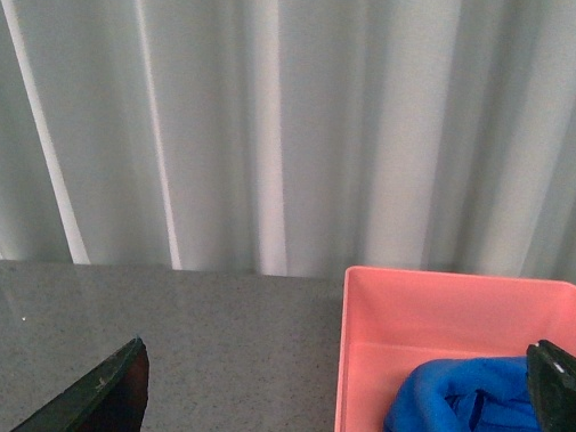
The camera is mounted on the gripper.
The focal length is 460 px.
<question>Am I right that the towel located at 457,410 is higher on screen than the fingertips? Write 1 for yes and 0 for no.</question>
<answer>0.</answer>
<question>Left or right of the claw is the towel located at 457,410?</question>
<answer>Right, as far as I can tell.</answer>
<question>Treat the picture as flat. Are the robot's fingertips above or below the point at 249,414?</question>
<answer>The robot's fingertips appear above the point at 249,414 in the picture.</answer>
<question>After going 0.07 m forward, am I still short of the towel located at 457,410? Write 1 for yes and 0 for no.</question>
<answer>1</answer>
